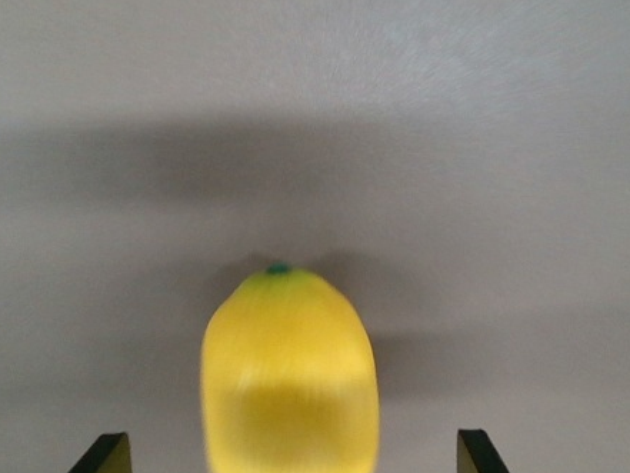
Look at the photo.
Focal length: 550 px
**How far are the spot at pixel (43, 112) and the lemon at (290, 396) from each other (cm)? Just the number.**
12.7

**How far does the spot at pixel (623, 210) lie from the point of view of this shot (cm)? Just the number.**
19.4

**Given the spot at pixel (547, 132) and the lemon at (290, 396), return the one closer to the camera.**
lemon at (290, 396)

**Estimate the camera's range to the spot at pixel (43, 112). (Unit: cm) Just the number.**
19.0

**Depth estimate for the spot at pixel (20, 302), please. (Unit: cm) Just the number.**
20.7

